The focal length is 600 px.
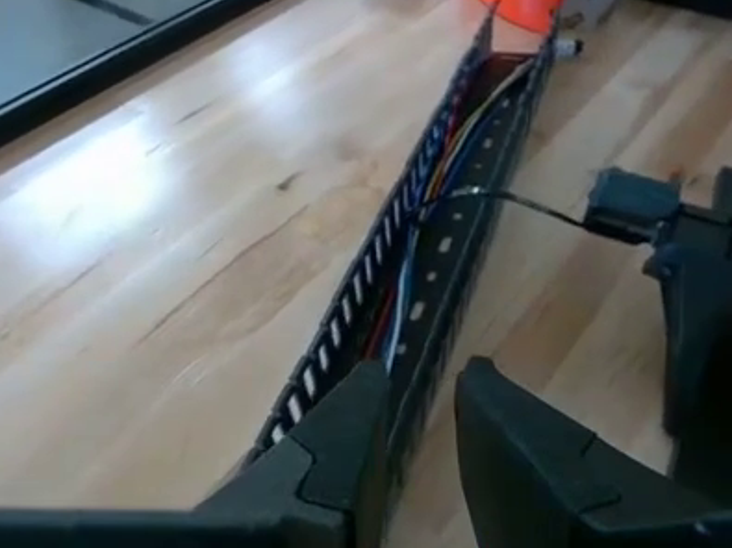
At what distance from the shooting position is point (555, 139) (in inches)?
15.81

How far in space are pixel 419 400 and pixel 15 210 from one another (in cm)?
29.4

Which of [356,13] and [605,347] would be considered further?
[356,13]

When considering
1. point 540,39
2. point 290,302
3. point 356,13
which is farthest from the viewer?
point 356,13

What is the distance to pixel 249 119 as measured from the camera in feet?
1.43

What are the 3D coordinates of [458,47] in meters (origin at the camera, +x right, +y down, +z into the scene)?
(0.075, -0.184, 0.490)

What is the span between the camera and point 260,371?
0.958 ft

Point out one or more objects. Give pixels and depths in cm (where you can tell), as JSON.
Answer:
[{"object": "slotted channel", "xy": [429, 245], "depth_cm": 31.8}, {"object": "cables", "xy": [443, 167]}, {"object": "wooden table", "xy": [99, 224], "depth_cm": 37.0}]

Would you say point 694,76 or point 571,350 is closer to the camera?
point 571,350

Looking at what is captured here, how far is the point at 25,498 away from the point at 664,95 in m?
0.46

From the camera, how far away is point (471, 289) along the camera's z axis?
0.31 metres

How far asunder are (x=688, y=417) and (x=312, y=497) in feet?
0.81

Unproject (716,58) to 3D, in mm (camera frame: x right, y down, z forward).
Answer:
(267, -165, 460)

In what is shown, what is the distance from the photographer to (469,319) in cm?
30.7

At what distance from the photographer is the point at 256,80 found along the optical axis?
47.4cm

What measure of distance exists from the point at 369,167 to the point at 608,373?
0.20 metres

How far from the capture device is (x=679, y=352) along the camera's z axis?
0.25 m

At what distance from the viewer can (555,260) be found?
330 mm
